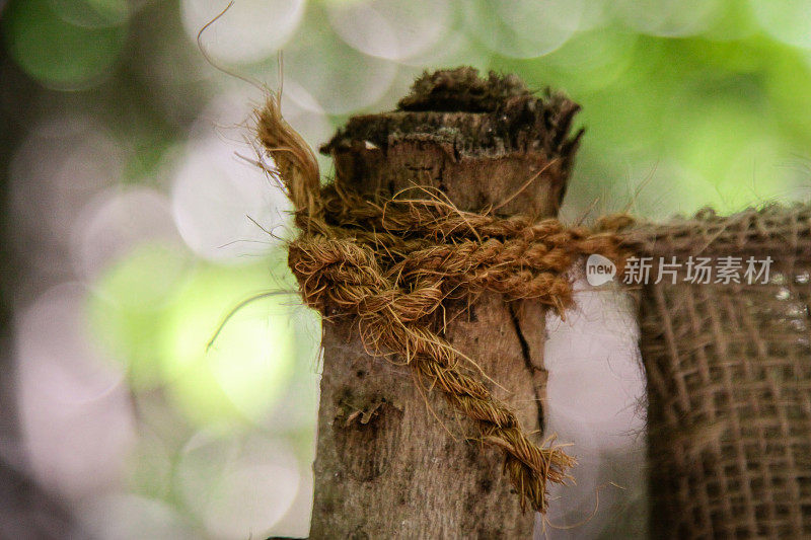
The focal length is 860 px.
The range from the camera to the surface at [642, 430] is 201 mm.
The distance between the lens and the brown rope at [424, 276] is 179 mm.
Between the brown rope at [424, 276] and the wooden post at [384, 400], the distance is 28 mm.
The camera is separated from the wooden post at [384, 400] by 182 mm.
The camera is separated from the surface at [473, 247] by 178 mm.
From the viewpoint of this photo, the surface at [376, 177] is 191 mm away.
